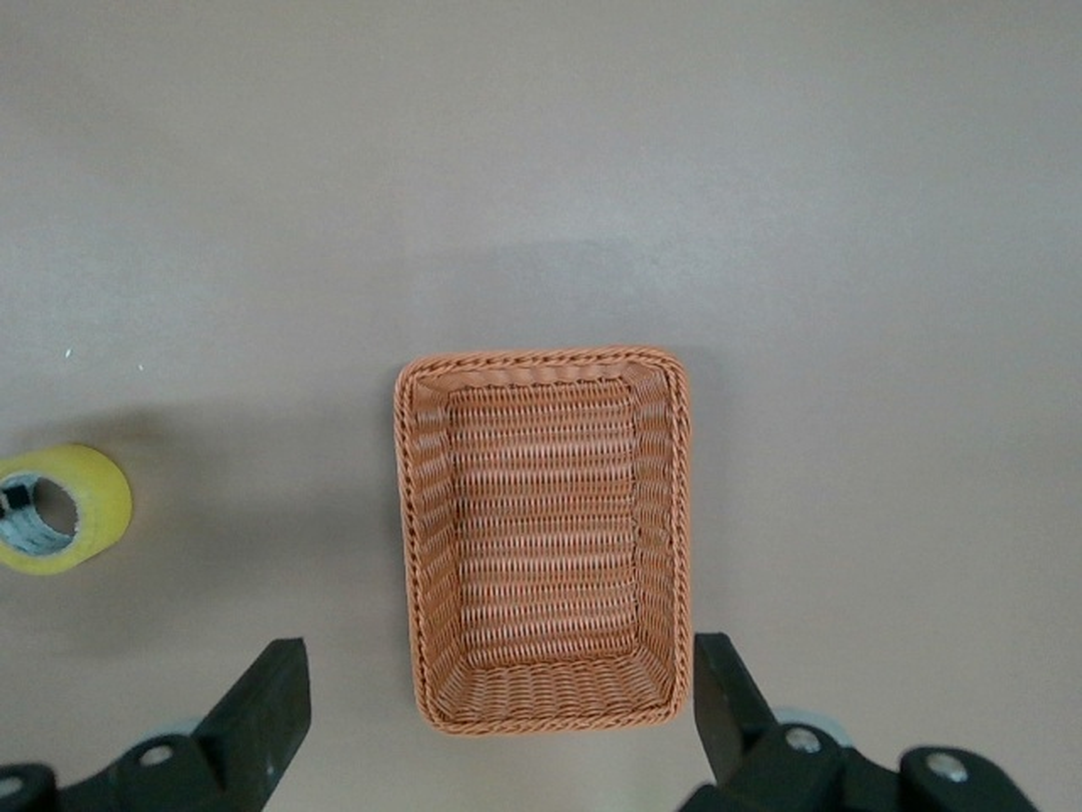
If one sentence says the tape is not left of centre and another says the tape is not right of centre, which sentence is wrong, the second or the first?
the first
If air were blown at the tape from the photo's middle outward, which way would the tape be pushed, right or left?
left
